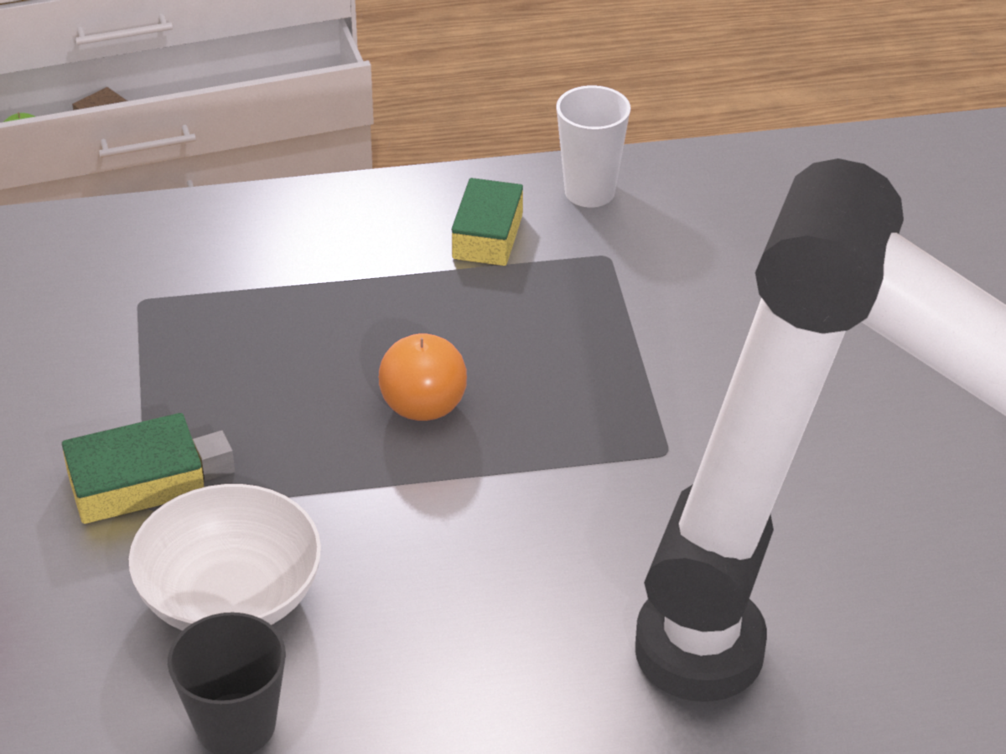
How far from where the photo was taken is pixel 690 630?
163.7 centimetres

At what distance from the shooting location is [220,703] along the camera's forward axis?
5.098 feet

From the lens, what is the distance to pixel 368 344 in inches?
77.74

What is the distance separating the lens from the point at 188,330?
1.988 metres

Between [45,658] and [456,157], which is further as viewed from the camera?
[456,157]

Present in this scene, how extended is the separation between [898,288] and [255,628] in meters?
0.583

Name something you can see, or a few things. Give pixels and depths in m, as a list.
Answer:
- sponge (487, 221): 2.050 m

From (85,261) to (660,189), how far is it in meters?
0.593

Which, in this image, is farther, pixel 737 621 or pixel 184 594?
pixel 184 594

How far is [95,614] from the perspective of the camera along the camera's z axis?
68.01 inches

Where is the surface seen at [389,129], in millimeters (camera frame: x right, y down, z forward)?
(-184, -401, 3350)

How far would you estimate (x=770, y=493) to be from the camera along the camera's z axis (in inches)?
60.02

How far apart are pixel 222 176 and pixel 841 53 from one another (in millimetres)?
1094

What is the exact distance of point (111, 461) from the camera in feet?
5.919

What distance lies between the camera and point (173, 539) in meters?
1.759

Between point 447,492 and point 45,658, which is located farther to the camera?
point 447,492

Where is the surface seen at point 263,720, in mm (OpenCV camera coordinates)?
(-185, 265, 1597)

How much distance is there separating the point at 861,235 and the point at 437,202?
0.861 meters
